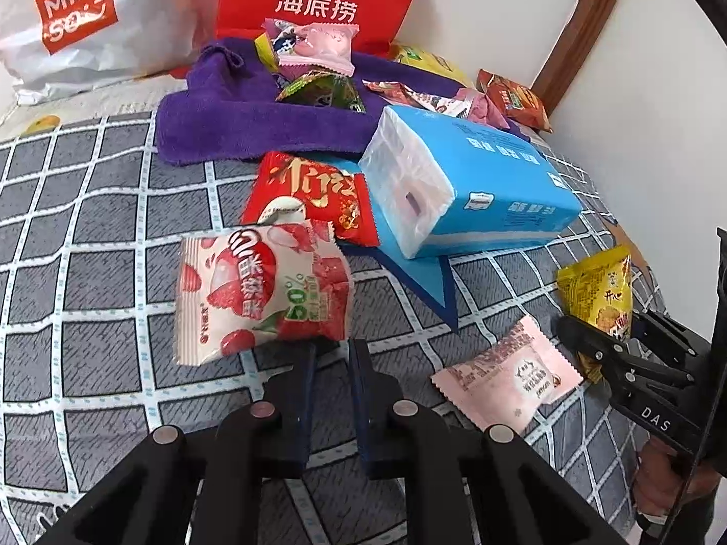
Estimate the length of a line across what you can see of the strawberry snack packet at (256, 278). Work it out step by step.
Real span ≈ 4.3 cm
Edge pixels: (248, 226), (268, 342)
Apparent span = sqrt((268 - 248)^2 + (342 - 226)^2) = 118 px
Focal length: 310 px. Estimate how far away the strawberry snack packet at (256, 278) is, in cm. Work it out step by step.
Depth = focal length * real span / apparent span = 310 * 4.3 / 118 = 11.3 cm
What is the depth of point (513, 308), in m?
0.174
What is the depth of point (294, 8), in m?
0.266
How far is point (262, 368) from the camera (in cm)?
12.0
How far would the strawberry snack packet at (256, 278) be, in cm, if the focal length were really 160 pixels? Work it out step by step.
Depth = focal length * real span / apparent span = 160 * 4.3 / 118 = 5.8 cm
